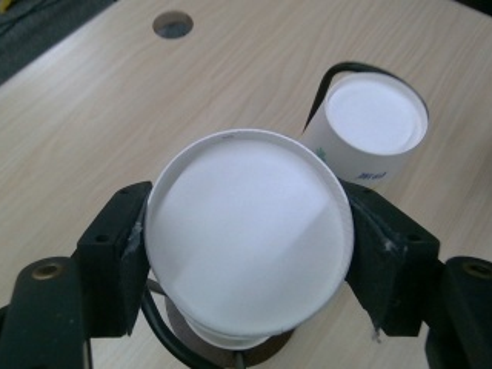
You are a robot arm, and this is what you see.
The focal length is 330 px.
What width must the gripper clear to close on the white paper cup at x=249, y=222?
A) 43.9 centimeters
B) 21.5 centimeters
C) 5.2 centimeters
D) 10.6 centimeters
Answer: C) 5.2 centimeters
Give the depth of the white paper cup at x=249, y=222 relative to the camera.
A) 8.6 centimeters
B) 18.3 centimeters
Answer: A) 8.6 centimeters
